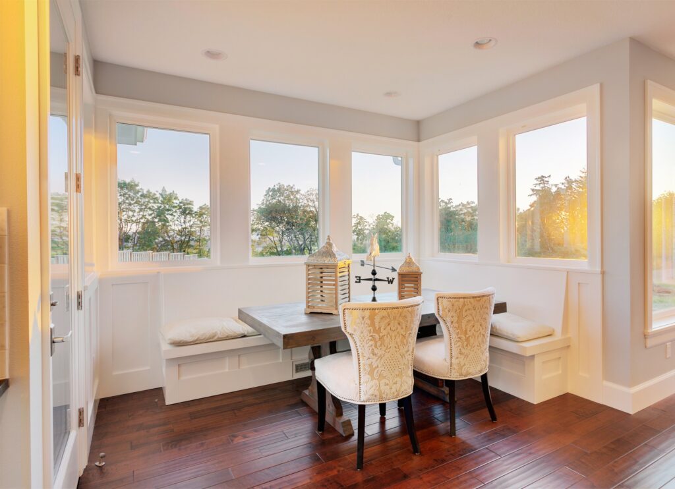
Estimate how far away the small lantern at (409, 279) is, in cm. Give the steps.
Opposite edges: (409, 253), (409, 298)
True span ≈ 33.1 cm
Span in the image = 298 - 253 = 45 px
Focal length ≈ 380 px
Depth = focal length · true span / span in the image = 380 · 33.1 / 45 = 279.5 cm
